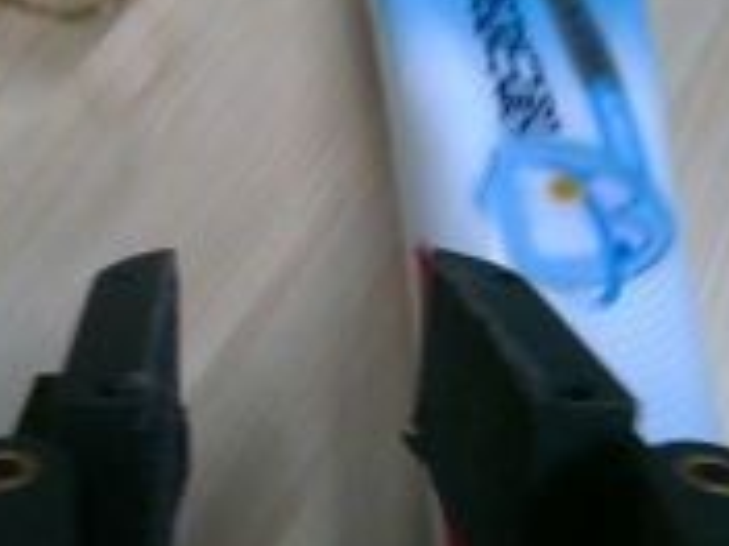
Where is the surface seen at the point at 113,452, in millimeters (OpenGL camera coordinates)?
(-20, -15, -71)

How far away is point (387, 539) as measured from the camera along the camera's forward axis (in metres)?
0.139

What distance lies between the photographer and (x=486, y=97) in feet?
0.510

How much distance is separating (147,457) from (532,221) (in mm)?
91

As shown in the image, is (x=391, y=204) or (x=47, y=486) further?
(x=391, y=204)

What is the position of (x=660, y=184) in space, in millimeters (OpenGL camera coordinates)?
(49, 15, -160)

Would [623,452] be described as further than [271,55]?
No

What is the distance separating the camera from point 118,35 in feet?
0.522

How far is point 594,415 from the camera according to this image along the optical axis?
3.01 inches

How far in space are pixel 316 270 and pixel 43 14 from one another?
6.9cm

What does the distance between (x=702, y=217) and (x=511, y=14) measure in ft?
0.165

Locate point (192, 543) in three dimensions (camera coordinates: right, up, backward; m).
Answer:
(-0.026, -0.040, -0.132)

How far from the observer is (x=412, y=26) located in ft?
0.520

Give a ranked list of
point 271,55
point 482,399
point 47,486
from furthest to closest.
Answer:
point 271,55
point 482,399
point 47,486

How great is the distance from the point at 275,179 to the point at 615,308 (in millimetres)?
59

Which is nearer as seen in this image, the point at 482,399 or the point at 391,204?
the point at 482,399

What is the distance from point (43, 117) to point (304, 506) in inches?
3.11

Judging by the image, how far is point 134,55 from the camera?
0.158 meters

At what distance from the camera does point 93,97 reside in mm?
154

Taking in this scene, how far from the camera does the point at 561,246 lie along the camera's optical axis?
0.486 feet

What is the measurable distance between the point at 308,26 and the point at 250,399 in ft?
0.237

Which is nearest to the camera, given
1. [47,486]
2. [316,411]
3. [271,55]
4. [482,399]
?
[47,486]

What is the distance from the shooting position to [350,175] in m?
0.160
